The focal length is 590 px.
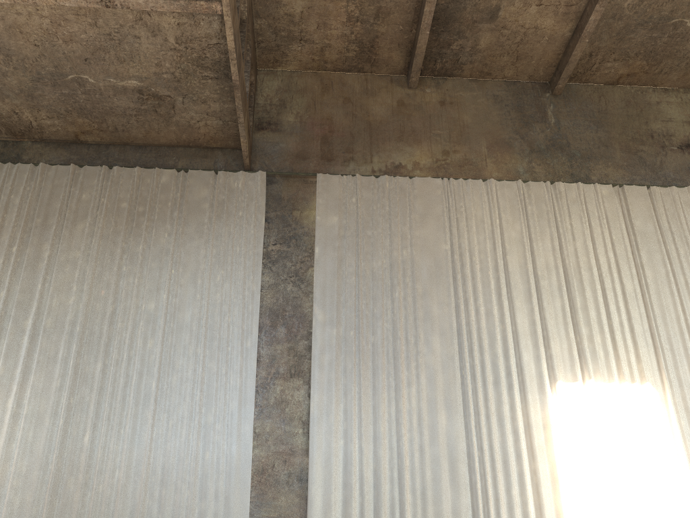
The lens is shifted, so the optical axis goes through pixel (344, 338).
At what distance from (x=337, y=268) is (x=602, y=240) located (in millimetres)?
5159

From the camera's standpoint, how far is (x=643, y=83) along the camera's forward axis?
522 inches

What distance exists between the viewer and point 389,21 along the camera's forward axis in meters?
11.8

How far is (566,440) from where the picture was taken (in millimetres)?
9682

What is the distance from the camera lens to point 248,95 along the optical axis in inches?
435

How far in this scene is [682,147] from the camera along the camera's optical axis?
1267 centimetres

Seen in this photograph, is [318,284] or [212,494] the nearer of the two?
[212,494]

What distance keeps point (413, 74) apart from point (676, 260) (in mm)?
6472

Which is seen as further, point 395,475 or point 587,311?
point 587,311

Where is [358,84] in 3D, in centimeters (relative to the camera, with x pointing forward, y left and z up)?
(1277, -30, 549)

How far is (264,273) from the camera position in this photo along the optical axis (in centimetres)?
1079

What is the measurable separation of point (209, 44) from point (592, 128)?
8132mm

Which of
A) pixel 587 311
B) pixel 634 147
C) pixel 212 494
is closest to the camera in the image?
pixel 212 494

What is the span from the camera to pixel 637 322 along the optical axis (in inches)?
422

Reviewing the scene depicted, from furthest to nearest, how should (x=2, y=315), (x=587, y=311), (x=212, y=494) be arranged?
(x=587, y=311) > (x=2, y=315) > (x=212, y=494)

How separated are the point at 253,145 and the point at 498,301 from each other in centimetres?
577

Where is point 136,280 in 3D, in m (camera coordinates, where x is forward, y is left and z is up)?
(10.35, 3.64, 1.03)

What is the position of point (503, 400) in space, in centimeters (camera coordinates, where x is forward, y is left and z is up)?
(991, -264, -102)

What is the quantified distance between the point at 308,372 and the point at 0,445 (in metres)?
4.89

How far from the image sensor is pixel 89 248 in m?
10.6

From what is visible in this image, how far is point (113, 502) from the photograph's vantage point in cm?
891

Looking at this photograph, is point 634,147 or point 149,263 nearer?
point 149,263

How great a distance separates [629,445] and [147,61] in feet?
33.6
